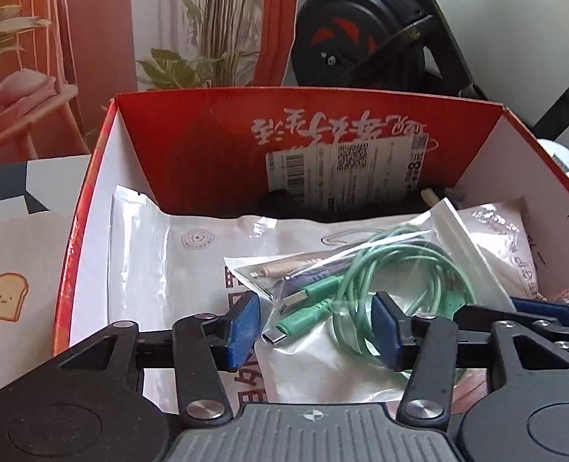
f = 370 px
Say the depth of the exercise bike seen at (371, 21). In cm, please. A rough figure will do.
85 cm
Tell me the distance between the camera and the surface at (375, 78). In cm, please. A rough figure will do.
95 cm
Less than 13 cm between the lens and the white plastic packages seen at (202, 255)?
no
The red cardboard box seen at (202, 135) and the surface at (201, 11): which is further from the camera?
the surface at (201, 11)
